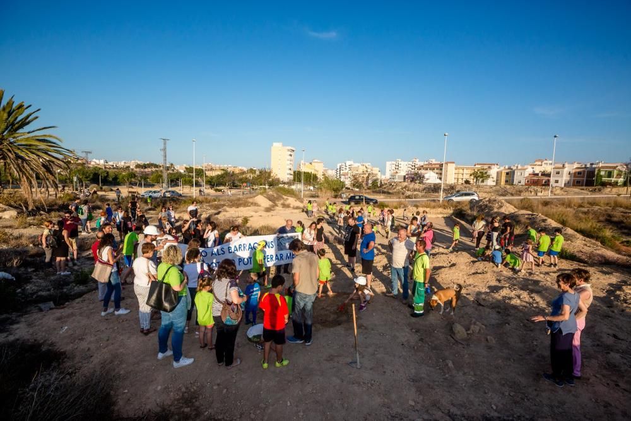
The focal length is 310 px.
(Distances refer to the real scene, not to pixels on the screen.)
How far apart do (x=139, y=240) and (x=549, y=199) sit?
150ft

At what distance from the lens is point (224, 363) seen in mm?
5246

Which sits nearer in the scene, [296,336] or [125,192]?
[296,336]

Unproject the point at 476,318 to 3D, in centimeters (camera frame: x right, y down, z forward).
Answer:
(369, 248, 713)

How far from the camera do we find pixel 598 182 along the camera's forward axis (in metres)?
79.2

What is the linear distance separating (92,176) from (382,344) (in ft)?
245

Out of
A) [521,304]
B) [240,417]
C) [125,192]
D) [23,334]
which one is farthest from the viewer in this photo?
[125,192]

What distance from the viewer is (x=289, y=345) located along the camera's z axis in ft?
19.3

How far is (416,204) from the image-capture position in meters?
35.2

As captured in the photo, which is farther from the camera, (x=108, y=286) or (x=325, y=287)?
(x=325, y=287)

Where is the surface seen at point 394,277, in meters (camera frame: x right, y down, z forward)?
(2.07, 1.75, 8.11)

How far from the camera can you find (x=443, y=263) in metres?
11.2

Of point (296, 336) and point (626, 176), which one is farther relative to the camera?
point (626, 176)

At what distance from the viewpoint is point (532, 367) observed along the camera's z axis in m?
5.33

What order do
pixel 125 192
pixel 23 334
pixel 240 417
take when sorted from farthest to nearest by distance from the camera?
pixel 125 192 > pixel 23 334 > pixel 240 417

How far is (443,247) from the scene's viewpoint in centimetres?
1506

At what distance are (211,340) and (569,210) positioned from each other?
28.2 metres

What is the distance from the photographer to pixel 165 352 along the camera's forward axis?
5359mm

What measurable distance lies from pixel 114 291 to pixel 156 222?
1407 cm

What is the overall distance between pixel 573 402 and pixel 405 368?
2.33 metres

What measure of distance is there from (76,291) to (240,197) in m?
28.1

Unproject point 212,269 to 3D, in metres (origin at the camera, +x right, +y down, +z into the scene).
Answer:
(-2.99, 1.72, 8.98)

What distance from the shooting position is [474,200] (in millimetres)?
28344
